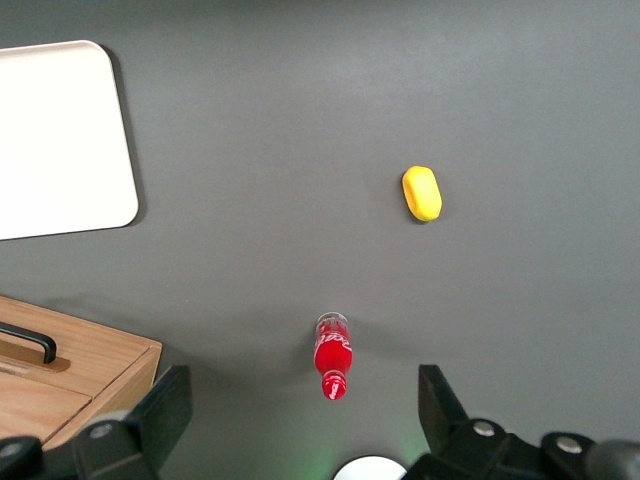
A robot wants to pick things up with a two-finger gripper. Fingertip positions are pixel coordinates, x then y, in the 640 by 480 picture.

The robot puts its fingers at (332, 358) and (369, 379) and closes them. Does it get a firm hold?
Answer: No

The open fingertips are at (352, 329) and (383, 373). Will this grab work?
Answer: No

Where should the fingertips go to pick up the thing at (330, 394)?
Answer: [[308, 372], [359, 377]]

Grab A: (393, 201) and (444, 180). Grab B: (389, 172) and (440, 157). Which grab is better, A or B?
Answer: A

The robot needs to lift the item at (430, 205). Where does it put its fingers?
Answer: [[399, 200], [440, 187]]

